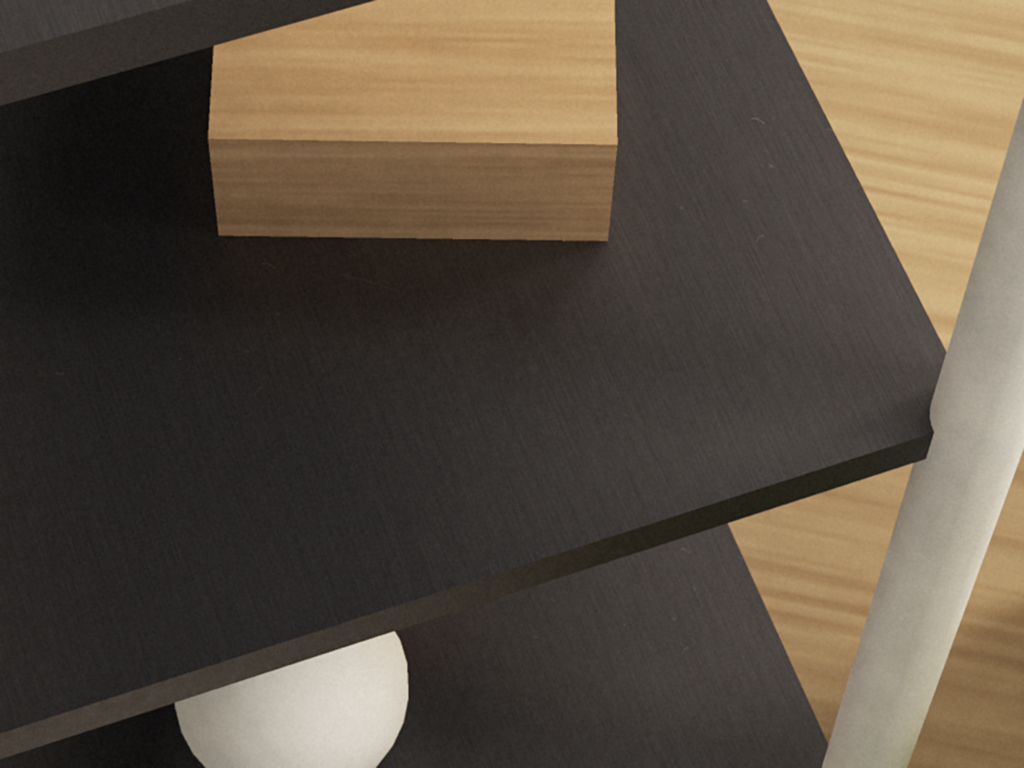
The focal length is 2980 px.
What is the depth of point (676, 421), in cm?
57.8
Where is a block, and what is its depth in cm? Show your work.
Location: (420, 123)
Opposite edges: (209, 120), (616, 120)
Size in the image = 616 - 209 = 407 px
Actual size: about 7.8 cm
Distance = focal length * actual size / size in the image = 2980 * 7.8 / 407 = 57.1 cm
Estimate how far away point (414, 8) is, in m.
0.584
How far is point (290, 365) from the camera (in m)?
0.582
